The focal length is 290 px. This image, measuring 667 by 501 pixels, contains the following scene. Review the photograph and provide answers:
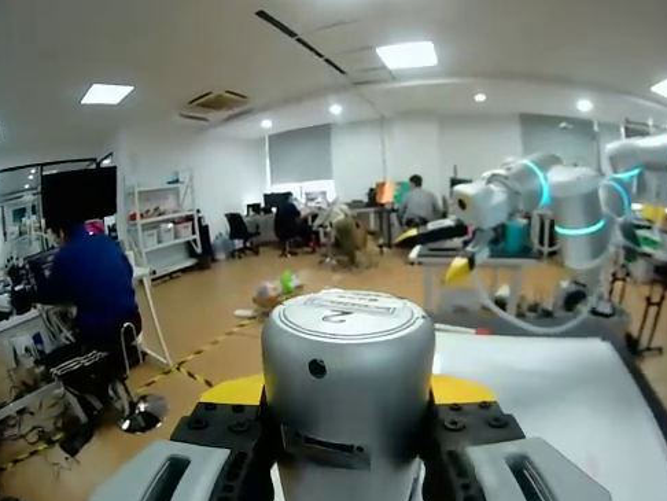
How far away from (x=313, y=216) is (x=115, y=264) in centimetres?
433.3

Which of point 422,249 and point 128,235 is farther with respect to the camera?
point 128,235

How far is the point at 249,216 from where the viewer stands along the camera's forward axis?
5540 mm

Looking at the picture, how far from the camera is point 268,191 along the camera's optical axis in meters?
5.975

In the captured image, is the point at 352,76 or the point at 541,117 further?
the point at 541,117

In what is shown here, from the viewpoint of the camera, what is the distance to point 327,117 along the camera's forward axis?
15.872 ft

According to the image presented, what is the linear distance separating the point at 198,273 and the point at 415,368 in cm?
473.3

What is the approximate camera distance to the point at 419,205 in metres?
3.873

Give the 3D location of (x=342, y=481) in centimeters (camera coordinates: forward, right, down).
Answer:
(6.8, 0.1, 7.0)

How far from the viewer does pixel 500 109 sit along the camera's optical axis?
3.941 m

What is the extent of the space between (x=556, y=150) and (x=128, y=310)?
578.4cm

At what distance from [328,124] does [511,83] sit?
3400mm

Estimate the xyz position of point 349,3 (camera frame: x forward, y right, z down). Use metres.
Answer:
(1.659, 0.081, -1.930)

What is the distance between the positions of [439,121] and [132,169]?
5.218 m

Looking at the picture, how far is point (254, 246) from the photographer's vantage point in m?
5.651

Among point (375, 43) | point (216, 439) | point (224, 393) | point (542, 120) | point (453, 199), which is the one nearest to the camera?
point (216, 439)

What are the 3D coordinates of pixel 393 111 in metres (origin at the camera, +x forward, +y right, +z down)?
(4.638, 1.019, -2.449)

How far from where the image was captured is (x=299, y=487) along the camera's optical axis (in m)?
0.074

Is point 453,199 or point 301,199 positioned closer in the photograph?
point 453,199

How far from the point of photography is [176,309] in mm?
2859

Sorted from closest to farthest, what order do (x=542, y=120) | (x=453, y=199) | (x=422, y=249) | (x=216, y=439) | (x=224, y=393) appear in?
1. (x=216, y=439)
2. (x=224, y=393)
3. (x=453, y=199)
4. (x=422, y=249)
5. (x=542, y=120)

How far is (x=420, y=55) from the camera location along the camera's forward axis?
255.2cm

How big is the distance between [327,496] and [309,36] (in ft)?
9.793
